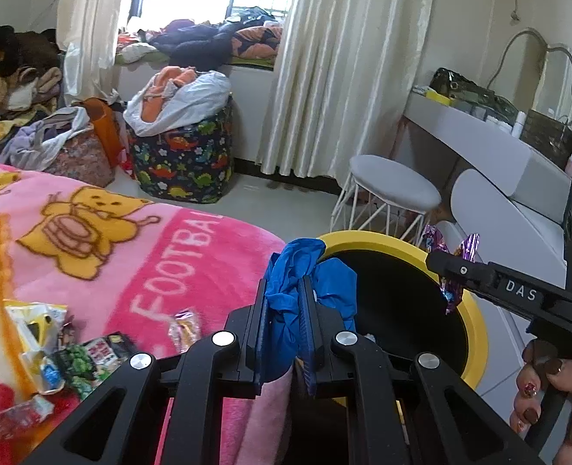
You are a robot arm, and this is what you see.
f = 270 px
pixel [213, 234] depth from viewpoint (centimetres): 35.0
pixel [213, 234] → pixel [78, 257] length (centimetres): 18.9
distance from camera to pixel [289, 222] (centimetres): 130.7
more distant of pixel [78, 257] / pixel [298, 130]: pixel [298, 130]
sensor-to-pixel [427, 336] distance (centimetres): 35.2
